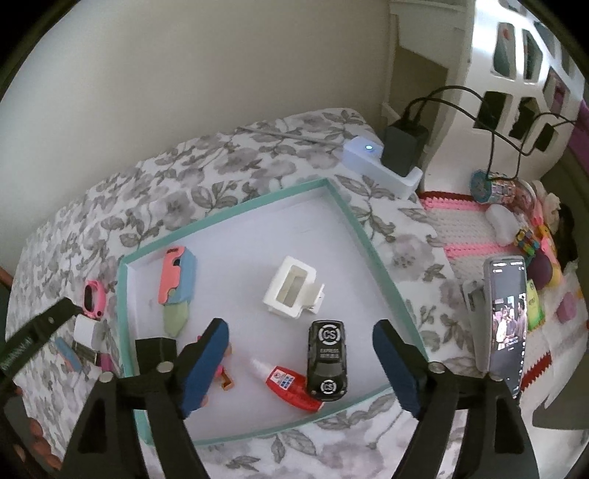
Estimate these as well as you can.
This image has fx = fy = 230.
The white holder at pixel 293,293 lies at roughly 202 mm from the camera.
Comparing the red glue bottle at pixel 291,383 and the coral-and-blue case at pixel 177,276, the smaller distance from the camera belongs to the red glue bottle.
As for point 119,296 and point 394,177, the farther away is point 394,177.
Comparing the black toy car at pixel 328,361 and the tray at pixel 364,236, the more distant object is the tray.
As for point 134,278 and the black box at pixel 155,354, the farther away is point 134,278.
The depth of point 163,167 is 360 mm.
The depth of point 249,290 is 231 mm.
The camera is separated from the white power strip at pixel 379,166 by 269 mm.
